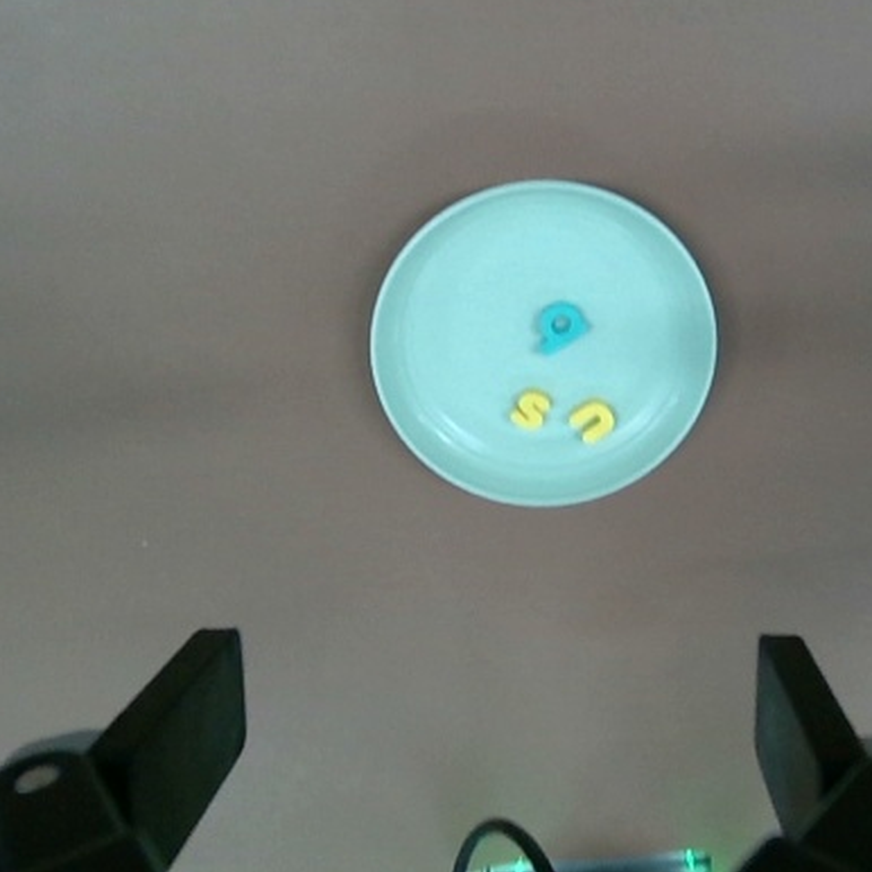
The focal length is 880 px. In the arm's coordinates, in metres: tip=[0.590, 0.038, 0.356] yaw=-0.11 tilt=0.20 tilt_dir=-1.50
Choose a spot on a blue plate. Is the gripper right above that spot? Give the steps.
Blue plate: pixel (543, 333)
Spot straight below the gripper: (515, 247)
Error right in the picture ≈ 0.015 m
Error up in the picture ≈ -0.052 m
Picture right, in the arm's axes = (cos(yaw), sin(yaw)) = (cos(-0.11), sin(-0.11)) = (0.994, -0.110)
Picture up, in the arm's axes = (-sin(yaw), cos(yaw)) = (0.110, 0.994)
Move = error right * picture right + error up * picture up = 0.015 * (0.994, -0.110) + (-0.052) * (0.110, 0.994) = (0.009, -0.053) m
Goal = tip + move = (0.590, 0.038) + (0.009, -0.053) = (0.599, -0.015) m
Distance to move = sqrt(0.009^2 + (-0.053)^2) = 0.054 m
Lined up (within 0.02 m)? 0.054 >= 0.02, so no
